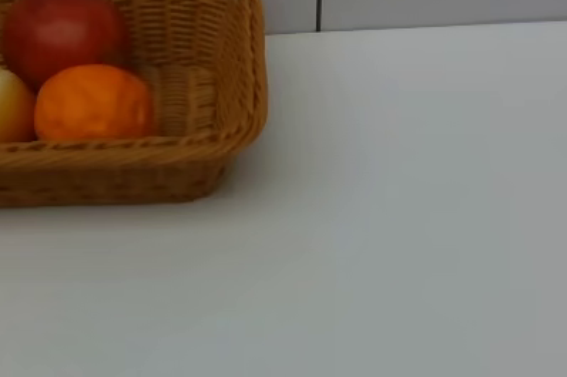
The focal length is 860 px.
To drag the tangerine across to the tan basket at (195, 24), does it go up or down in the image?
up
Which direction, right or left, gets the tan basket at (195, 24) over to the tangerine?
left
